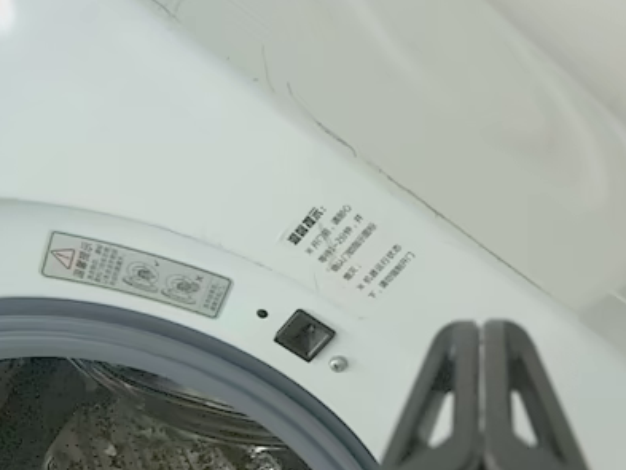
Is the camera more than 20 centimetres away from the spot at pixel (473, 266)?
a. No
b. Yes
b
